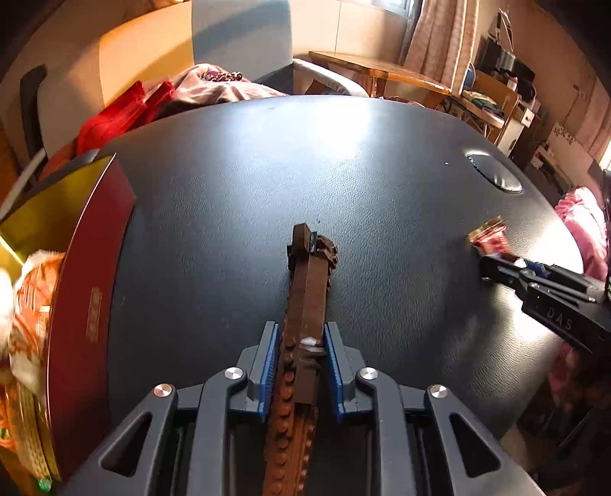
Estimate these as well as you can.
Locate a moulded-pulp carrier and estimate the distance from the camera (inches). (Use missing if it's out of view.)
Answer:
missing
Looking at this photo, would you say pixel (383, 157) is nearer to the camera than the wooden table at (382, 73)? (Use missing if it's out of view.)
Answer:
Yes.
Can you tell if pixel (399, 243) is closer to the camera than pixel (99, 289)?
Answer:
No.
Pixel (348, 134) — depth in inches?
Answer:
~10.8 inches.
Give a pixel on a black padded table, and its distance along the optical axis in inches. (Use missing if it's out of view.)
Answer:
(267, 172), 8.4 inches
